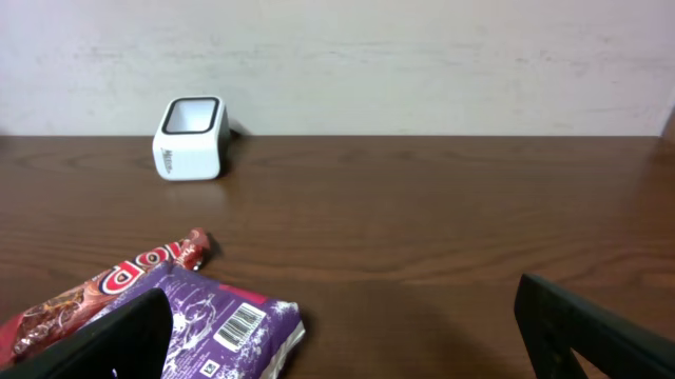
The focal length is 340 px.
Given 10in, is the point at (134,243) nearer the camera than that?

nope

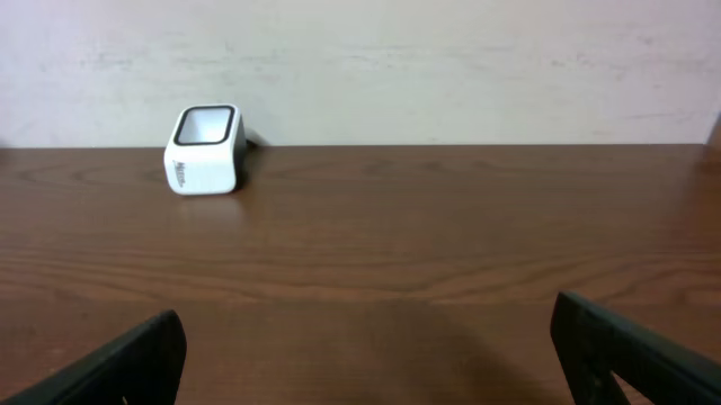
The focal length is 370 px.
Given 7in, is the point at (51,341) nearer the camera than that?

nope

